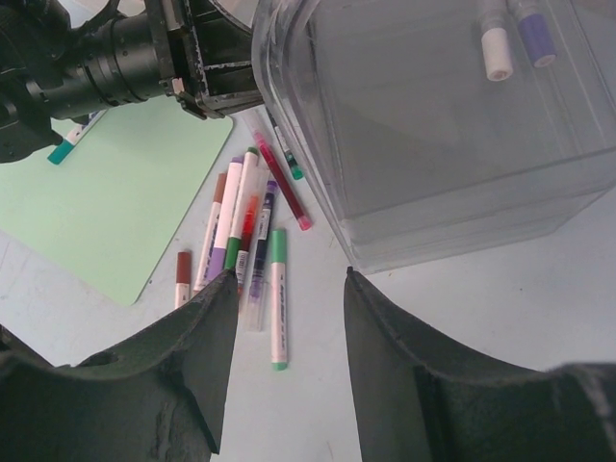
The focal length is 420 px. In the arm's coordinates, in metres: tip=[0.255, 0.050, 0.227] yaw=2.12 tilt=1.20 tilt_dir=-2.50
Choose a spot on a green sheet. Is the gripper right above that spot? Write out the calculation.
Green sheet: pixel (93, 209)
Spot straight below the gripper: (348, 324)
Error right in the image ≈ -0.265 m
Error up in the image ≈ 0.122 m
Image right, in the arm's axes = (cos(yaw), sin(yaw)) = (cos(2.12), sin(2.12)) = (-0.522, 0.853)
Image up, in the arm's axes = (-sin(yaw), cos(yaw)) = (-0.853, -0.522)
Move = error right × image right + error up × image up = -0.265 × (-0.522, 0.853) + 0.122 × (-0.853, -0.522) = (0.034, -0.290) m
Target = tip + move = (0.255, 0.050) + (0.034, -0.290) = (0.289, -0.240) m
Distance to move = √(0.034² + (-0.290)²) = 0.292 m
Lined up (within 0.02 m)? 0.292 ≥ 0.02, so no
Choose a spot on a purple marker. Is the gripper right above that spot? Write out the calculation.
Purple marker: pixel (535, 34)
Spot straight below the gripper: (348, 324)
Error right in the image ≈ 0.133 m
Error up in the image ≈ 0.161 m
Image right, in the arm's axes = (cos(yaw), sin(yaw)) = (cos(2.12), sin(2.12)) = (-0.522, 0.853)
Image up, in the arm's axes = (-sin(yaw), cos(yaw)) = (-0.853, -0.522)
Move = error right × image right + error up × image up = 0.133 × (-0.522, 0.853) + 0.161 × (-0.853, -0.522) = (-0.207, 0.029) m
Target = tip + move = (0.255, 0.050) + (-0.207, 0.029) = (0.048, 0.079) m
Distance to move = √((-0.207)² + 0.029²) = 0.209 m
Lined up (within 0.02 m)? 0.209 ≥ 0.02, so no
